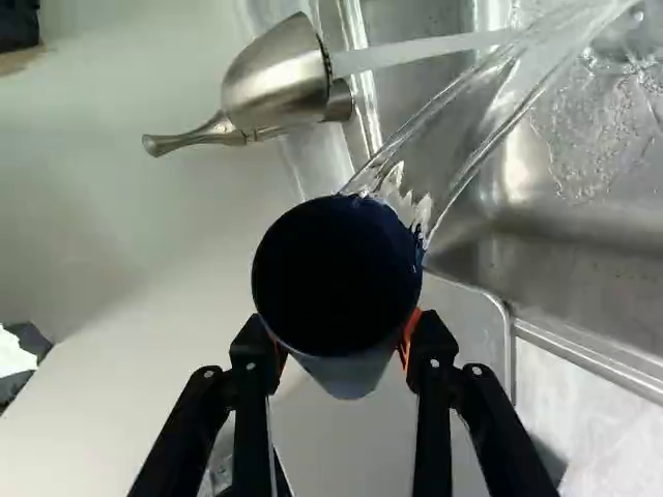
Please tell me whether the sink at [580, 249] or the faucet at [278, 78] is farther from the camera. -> The sink
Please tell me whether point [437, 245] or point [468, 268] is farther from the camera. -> Point [437, 245]
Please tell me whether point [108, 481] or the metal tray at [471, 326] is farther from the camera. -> Point [108, 481]
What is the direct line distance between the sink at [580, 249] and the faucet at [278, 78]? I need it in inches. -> 16.1 inches
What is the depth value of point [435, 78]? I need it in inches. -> 14.3 inches
